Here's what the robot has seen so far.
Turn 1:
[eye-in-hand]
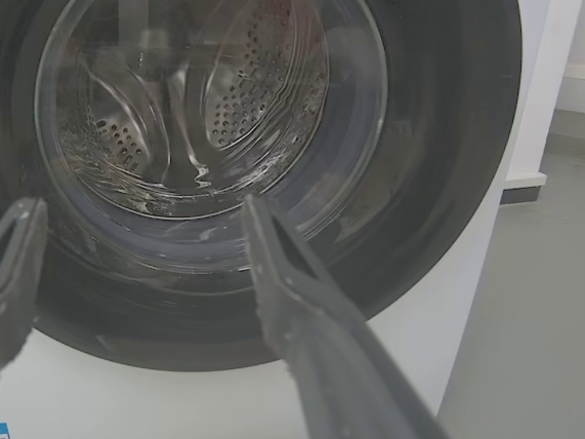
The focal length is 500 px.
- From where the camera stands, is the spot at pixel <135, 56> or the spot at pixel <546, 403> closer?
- the spot at pixel <135, 56>
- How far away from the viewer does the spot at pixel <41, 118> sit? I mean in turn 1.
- about 15.3 inches
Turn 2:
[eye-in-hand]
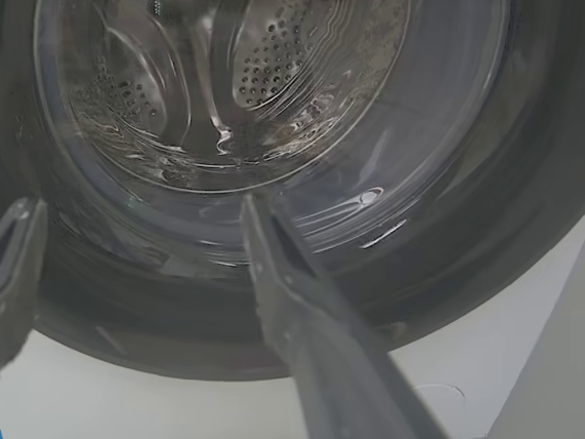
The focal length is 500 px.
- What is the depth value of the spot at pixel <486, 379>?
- about 23.6 inches
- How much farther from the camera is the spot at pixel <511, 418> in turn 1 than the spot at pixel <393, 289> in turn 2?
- 15.9 inches
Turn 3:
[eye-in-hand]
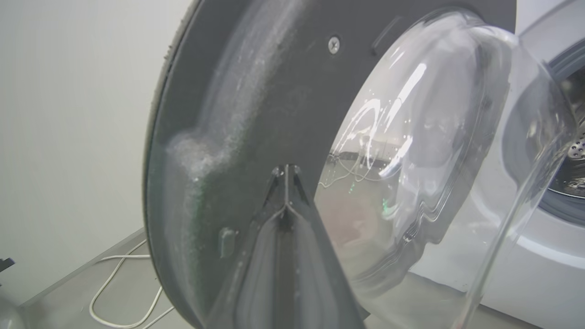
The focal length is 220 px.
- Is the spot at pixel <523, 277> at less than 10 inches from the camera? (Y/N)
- N
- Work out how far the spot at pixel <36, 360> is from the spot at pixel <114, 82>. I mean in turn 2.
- about 9.7 inches
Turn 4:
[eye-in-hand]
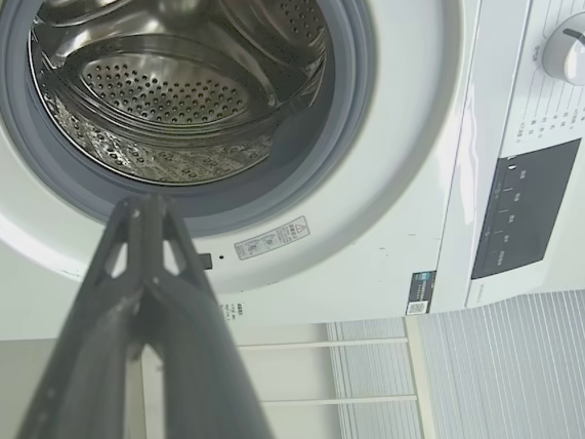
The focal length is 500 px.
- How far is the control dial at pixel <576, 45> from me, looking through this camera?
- about 18.3 inches
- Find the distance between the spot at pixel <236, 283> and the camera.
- about 23.2 inches
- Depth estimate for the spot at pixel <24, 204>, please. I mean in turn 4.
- about 19.3 inches
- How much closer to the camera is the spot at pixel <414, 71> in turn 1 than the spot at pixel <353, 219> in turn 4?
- 4.7 inches
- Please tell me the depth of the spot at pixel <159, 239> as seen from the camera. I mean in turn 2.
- about 15.2 inches
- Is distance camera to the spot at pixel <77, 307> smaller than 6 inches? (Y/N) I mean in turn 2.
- N
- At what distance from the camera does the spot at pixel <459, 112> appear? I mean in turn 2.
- about 15.7 inches
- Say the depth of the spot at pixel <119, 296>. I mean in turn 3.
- about 24.7 inches
